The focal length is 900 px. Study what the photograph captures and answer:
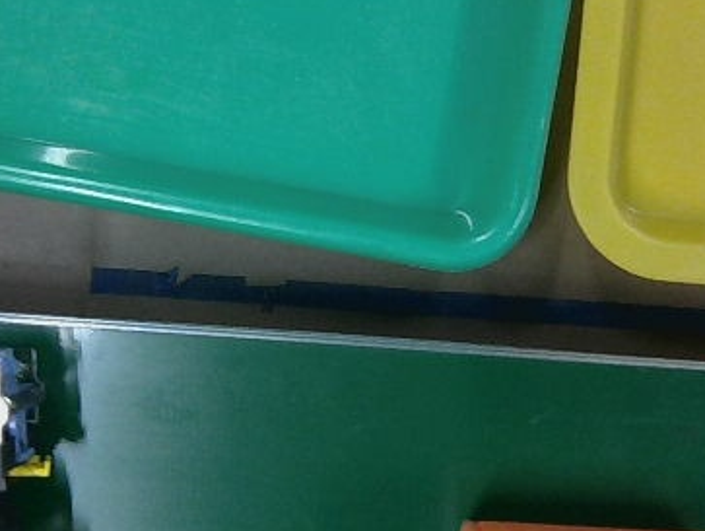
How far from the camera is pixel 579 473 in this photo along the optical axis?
0.927ft

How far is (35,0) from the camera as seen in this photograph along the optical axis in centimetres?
34.3

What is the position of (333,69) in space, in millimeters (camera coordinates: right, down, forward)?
(-7, -74, 341)

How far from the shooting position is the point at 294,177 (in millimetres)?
343

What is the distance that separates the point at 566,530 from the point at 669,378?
0.188 ft

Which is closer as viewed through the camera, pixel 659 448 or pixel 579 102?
pixel 659 448

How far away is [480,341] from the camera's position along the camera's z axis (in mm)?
348

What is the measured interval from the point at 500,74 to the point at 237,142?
10.0 centimetres

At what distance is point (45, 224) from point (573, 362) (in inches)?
8.01

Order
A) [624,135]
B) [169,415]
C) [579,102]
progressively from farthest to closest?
[624,135]
[579,102]
[169,415]

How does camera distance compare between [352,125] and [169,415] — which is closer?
[169,415]

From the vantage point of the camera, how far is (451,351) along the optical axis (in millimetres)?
281

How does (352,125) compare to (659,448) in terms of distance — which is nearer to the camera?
(659,448)

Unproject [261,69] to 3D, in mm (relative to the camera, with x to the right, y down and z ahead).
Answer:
(-34, -74, 342)

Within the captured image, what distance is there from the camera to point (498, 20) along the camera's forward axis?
334 millimetres

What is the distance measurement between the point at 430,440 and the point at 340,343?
1.63 inches

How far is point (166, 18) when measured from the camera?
34.2 cm

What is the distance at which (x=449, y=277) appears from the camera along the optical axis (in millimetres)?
347

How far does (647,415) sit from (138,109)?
212mm

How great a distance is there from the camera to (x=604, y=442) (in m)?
0.282

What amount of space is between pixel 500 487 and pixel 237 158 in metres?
0.154

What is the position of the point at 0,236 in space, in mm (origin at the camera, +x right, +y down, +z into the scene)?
(-135, -11, 348)

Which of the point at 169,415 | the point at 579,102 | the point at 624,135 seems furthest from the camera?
the point at 624,135
